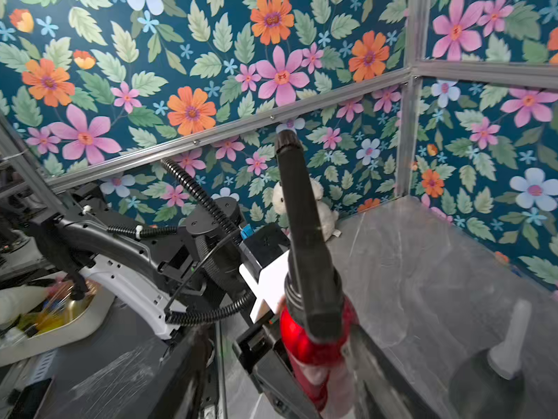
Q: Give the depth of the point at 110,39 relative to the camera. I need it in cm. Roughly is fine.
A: The point at 110,39 is at a depth of 48 centimetres.
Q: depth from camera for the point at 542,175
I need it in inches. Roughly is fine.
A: The z-distance from the camera to the point at 542,175 is 19 inches.
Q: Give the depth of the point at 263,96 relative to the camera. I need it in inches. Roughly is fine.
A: The point at 263,96 sits 24 inches from the camera.
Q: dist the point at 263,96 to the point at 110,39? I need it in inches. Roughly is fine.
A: Measured in 3D, the distance from the point at 263,96 to the point at 110,39 is 14 inches.
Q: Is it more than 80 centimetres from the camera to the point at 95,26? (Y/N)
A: N
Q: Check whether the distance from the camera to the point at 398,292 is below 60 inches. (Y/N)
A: Y
